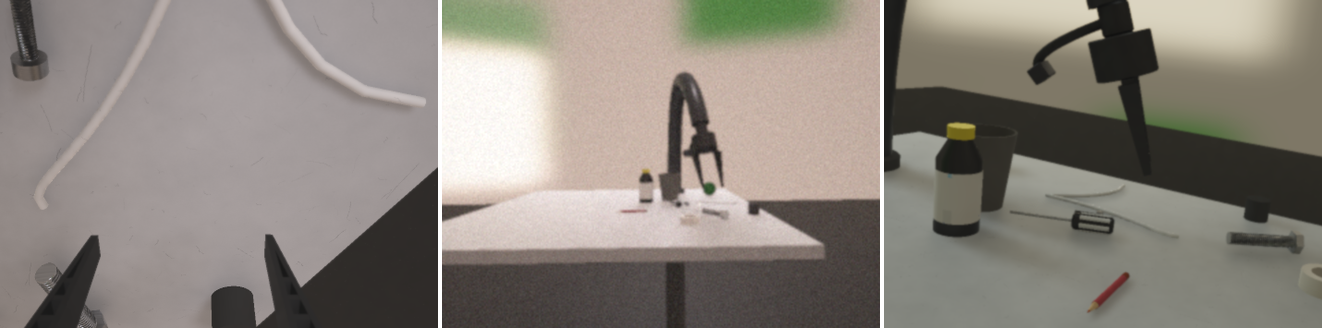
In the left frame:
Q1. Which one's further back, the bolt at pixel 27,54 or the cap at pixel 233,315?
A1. The cap

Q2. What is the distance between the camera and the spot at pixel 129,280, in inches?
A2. 12.5 in

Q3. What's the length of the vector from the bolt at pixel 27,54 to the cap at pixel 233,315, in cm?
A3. 23.3 cm

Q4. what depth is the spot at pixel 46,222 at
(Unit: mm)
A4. 264 mm

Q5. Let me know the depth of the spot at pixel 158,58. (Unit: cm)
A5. 18.5 cm

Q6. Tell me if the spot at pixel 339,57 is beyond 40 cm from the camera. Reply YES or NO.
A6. NO

